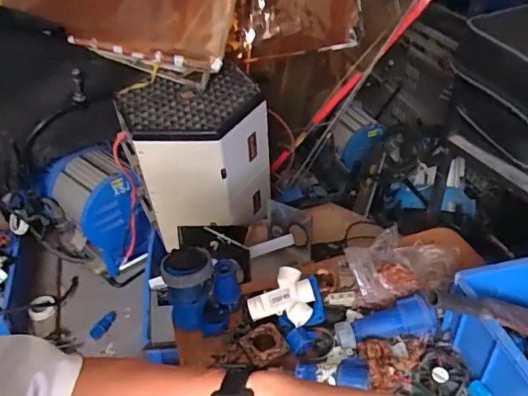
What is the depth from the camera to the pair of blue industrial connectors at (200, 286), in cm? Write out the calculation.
Opposite edges: (204, 248), (205, 335)
Actual span parallel to the image plane ≈ 19.8 cm
Span in the image = √((205 - 204)² + (335 - 248)²) = 87 px
Focal length ≈ 450 px
Depth = focal length · actual span / span in the image = 450 · 19.8 / 87 = 102.4 cm
